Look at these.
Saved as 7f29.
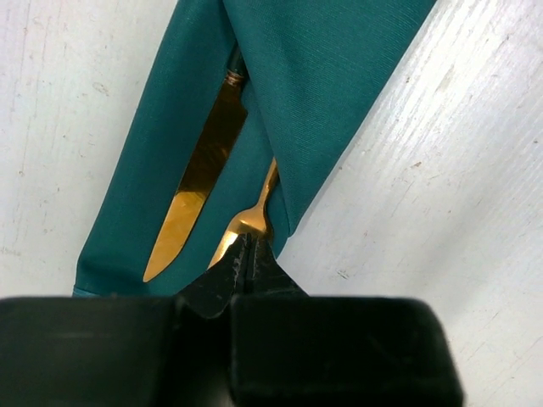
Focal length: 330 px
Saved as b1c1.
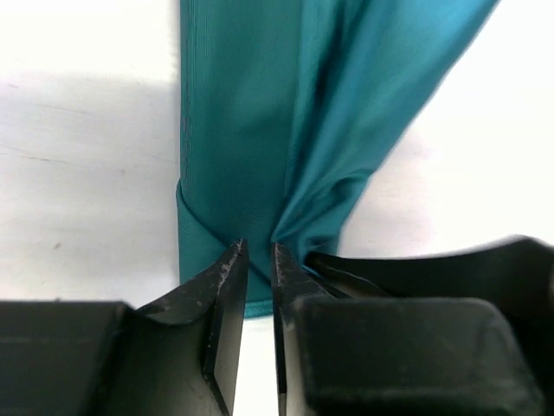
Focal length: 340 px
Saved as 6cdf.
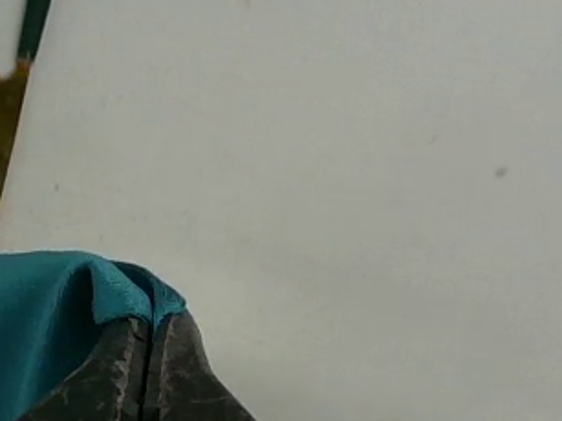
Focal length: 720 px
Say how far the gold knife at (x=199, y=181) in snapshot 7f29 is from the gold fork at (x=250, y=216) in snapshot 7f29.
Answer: approx. 0.030 m
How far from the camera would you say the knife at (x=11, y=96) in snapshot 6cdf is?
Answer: approx. 0.381 m
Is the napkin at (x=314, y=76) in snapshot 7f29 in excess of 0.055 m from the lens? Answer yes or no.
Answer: yes
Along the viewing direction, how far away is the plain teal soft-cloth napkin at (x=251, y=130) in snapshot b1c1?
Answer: approx. 0.163 m
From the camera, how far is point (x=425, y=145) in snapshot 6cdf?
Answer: approx. 0.500 m
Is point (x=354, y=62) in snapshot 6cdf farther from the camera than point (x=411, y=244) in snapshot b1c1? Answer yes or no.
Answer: yes
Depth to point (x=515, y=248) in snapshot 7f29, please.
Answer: approx. 0.161 m
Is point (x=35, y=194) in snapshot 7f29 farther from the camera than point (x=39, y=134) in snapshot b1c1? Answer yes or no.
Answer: yes
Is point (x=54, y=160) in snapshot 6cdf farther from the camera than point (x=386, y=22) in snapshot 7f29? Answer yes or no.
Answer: yes
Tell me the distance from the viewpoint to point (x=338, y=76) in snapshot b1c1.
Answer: approx. 0.161 m
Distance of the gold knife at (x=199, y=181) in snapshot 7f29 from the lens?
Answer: approx. 0.162 m
